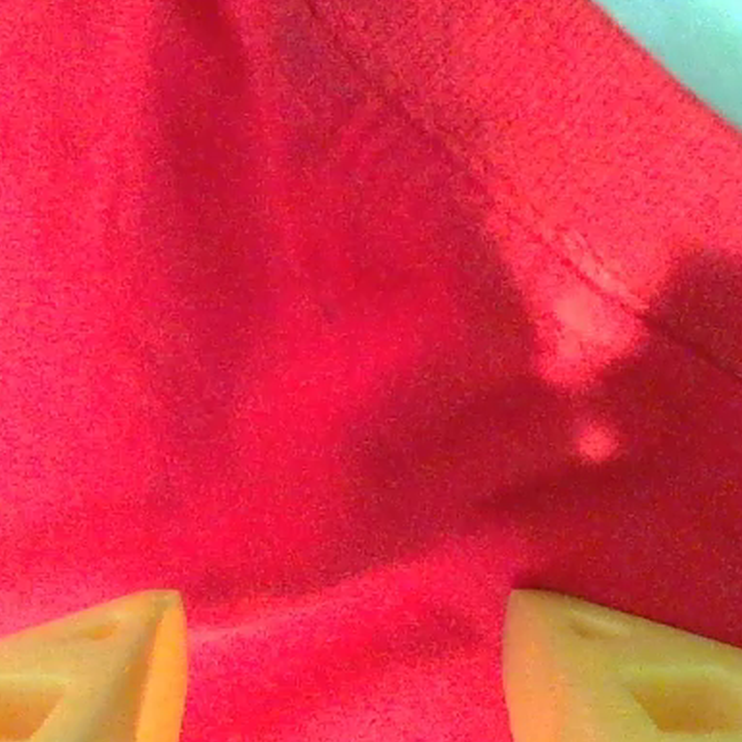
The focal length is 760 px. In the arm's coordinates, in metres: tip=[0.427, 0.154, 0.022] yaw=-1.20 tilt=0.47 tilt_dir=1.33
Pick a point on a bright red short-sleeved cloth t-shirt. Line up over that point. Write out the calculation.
Bright red short-sleeved cloth t-shirt: pixel (232, 238)
Going straight down, the gripper lands at: (355, 615)
Offset right in the picture ≈ -0.015 m
Offset up in the picture ≈ 0.048 m
Picture right, in the arm's axes = (cos(yaw), sin(yaw)) = (cos(-1.20), sin(-1.20)) = (0.362, -0.932)
Picture up, in the arm's axes = (-sin(yaw), cos(yaw)) = (0.932, 0.362)
Move = offset right × picture right + offset up × picture up = -0.015 × (0.362, -0.932) + 0.048 × (0.932, 0.362) = (0.039, 0.031) m
New position = tip + move = (0.427, 0.154) + (0.039, 0.031) = (0.466, 0.185) m
Length of the move = √(0.039² + 0.031²) = 0.050 m
Lined up already (within 0.02 m)? 0.050 ≥ 0.02, so no
